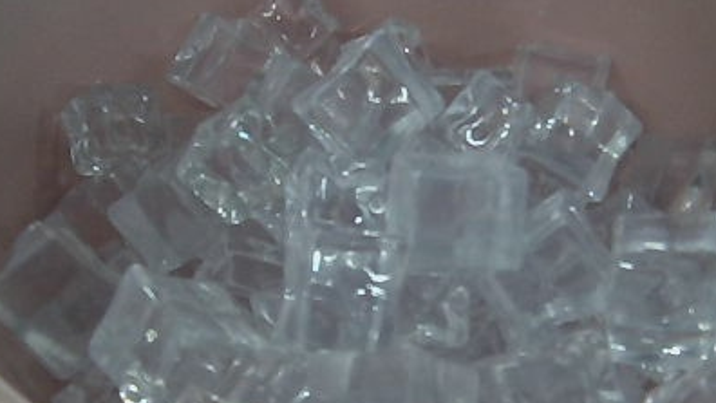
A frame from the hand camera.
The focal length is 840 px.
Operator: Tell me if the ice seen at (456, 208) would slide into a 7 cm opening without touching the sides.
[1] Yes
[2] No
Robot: 1
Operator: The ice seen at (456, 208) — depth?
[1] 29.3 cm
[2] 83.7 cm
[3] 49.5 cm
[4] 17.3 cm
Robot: 4
